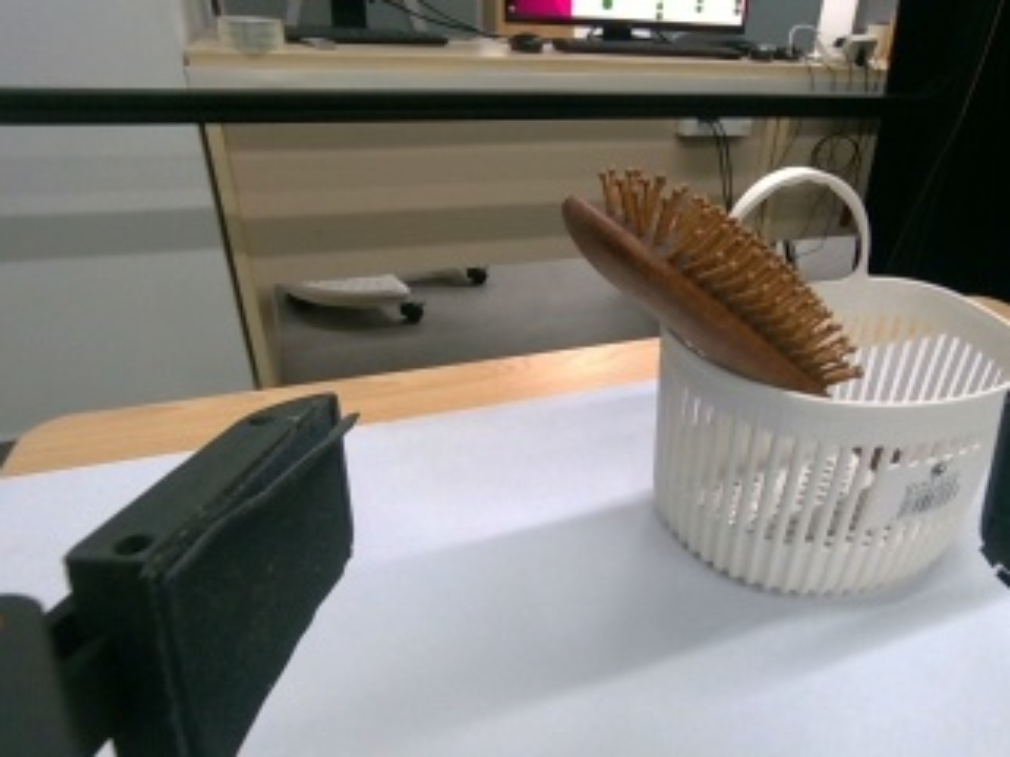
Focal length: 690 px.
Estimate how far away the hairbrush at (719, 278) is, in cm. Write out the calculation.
Physical size ≈ 4.3 cm
Edges: (675, 333), (754, 235)
Size in pixels = √((754 - 675)² + (333 - 235)²) = 126 px
Depth = focal length · physical size / size in pixels = 690 · 4.3 / 126 = 23.5 cm
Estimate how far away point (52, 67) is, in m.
1.042
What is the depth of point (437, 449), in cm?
37.3
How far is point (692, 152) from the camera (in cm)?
151.7
